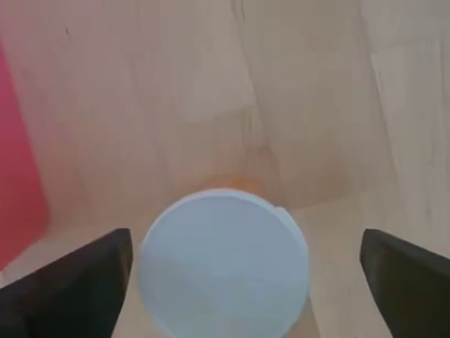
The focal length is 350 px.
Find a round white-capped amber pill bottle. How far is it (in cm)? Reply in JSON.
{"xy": [226, 272], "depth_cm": 9.2}
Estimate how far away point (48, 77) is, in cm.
15.6
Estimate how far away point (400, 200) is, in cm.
14.7
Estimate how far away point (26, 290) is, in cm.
6.7
